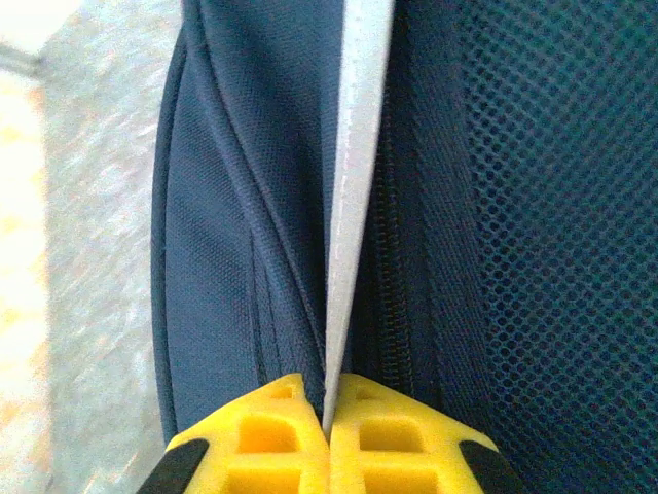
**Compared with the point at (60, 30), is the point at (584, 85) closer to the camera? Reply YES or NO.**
YES

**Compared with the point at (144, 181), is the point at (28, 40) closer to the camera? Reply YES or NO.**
NO

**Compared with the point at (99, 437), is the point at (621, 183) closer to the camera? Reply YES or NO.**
YES

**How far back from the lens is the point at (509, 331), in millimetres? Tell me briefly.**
Close to 95 mm.

